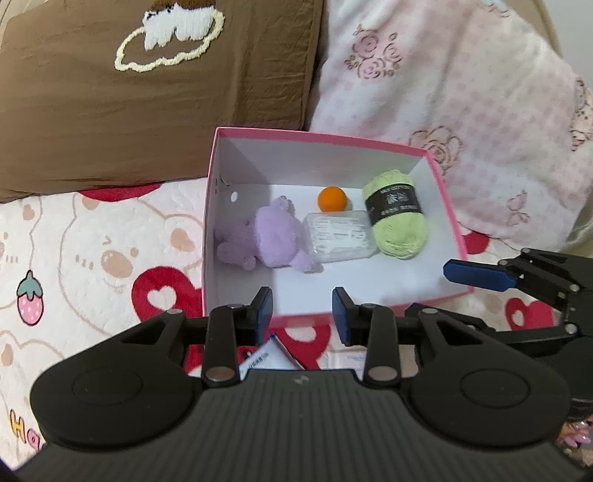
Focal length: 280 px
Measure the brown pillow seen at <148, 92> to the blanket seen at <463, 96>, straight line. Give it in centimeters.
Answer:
41.5 cm.
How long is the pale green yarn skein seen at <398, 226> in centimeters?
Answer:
12.1 cm.
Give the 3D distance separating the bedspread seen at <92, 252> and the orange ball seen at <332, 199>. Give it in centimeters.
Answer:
33.4 cm.
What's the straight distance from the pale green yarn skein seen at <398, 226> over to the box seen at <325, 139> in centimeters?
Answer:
14.0 cm.
